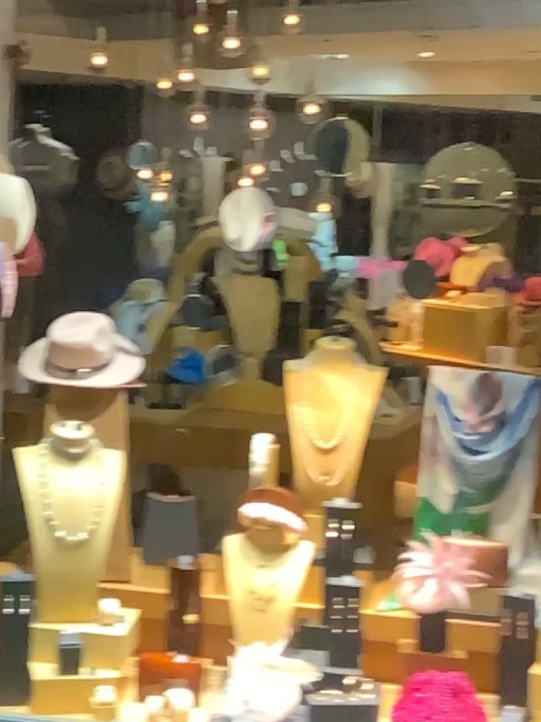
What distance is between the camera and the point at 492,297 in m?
3.16

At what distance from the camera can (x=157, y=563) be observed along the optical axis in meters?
3.98

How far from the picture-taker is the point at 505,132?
10.2ft

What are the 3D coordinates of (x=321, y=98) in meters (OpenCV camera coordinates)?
(0.11, -0.57, 3.13)

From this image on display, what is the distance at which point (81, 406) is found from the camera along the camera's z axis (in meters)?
4.02

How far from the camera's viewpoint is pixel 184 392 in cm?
394

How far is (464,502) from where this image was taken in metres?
4.06

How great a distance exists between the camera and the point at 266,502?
3902mm

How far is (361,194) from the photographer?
3157 millimetres

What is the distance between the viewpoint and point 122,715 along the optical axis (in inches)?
137
